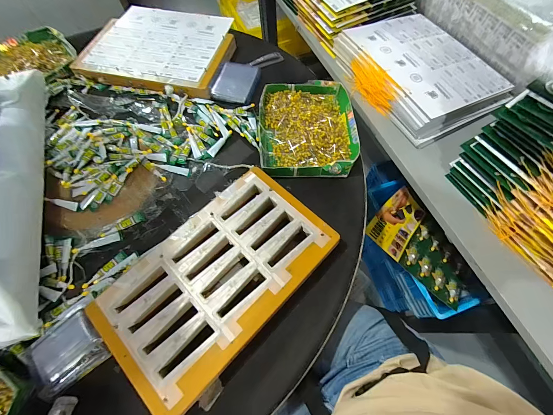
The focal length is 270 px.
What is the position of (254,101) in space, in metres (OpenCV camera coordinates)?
(-0.056, -0.272, 0.687)

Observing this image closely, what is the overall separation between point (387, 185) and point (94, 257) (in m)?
0.728

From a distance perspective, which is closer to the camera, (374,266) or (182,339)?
(182,339)

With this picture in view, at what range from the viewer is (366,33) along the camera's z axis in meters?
0.675

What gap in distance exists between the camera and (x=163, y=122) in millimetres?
674

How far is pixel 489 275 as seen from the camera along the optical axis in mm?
471

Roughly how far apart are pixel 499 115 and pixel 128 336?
66.8cm

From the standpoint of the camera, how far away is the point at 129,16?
84.0 cm

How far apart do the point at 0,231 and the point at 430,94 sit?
2.912 ft

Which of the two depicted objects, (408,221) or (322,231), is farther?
(408,221)

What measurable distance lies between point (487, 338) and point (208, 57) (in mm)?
1439

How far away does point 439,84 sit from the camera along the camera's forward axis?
0.596 m

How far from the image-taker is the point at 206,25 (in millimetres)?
786

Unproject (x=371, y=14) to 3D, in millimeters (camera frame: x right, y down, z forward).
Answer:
(260, -523, 709)

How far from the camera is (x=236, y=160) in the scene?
24.00 inches

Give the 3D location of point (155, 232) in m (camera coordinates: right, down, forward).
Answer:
(-0.246, 0.051, 0.556)

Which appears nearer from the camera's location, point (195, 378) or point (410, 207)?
point (195, 378)

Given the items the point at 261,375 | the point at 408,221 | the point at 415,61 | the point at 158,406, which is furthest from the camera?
the point at 408,221

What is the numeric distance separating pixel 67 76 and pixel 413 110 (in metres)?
0.920

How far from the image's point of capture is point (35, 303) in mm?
463

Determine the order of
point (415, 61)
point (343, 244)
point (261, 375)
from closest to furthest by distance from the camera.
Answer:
point (261, 375)
point (343, 244)
point (415, 61)

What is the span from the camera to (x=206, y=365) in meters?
0.409

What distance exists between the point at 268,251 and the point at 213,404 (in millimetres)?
246
